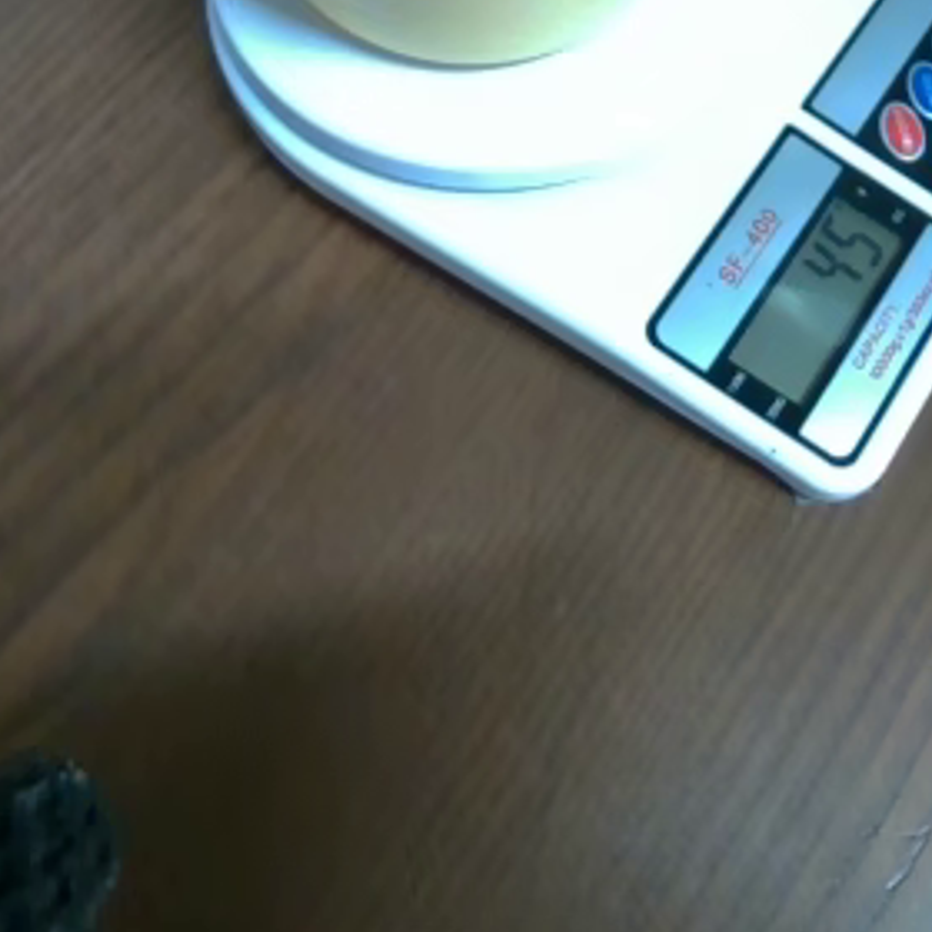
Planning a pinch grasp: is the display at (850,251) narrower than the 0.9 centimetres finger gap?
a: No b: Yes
a
